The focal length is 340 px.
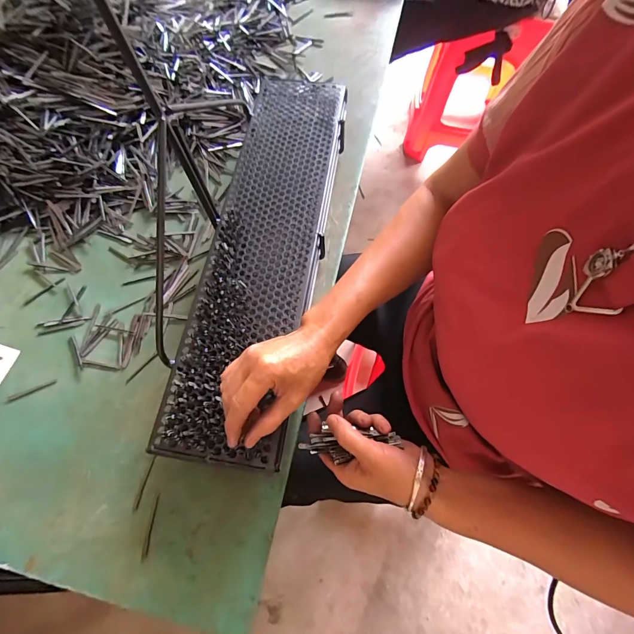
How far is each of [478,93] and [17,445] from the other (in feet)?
6.129

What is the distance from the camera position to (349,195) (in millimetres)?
578

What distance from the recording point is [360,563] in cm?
90.0

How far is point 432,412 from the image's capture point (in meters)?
0.413

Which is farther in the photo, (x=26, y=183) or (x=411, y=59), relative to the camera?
(x=411, y=59)

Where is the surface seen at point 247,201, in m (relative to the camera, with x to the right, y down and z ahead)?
(-0.102, -0.170, 0.496)

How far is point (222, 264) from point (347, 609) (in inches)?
37.43

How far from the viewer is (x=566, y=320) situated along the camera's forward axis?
8.91 inches

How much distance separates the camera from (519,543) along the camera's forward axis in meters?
0.292

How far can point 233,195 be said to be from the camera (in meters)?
0.496

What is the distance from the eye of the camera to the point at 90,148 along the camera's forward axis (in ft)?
1.939

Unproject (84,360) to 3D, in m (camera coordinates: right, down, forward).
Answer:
(-0.331, 0.062, 0.482)

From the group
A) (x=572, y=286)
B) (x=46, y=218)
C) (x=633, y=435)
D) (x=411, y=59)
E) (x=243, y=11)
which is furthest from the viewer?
(x=411, y=59)

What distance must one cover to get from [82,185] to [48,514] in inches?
19.41

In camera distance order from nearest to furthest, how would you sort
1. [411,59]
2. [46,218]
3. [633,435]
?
[633,435]
[46,218]
[411,59]

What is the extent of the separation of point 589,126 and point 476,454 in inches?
12.92

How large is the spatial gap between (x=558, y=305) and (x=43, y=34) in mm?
824

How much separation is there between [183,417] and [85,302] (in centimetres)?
28.1

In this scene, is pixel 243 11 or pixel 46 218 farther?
pixel 243 11

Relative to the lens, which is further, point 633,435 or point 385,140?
point 385,140

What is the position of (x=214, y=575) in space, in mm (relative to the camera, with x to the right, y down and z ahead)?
(-115, 290, 381)

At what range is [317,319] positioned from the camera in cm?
34.8

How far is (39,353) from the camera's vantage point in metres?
0.491
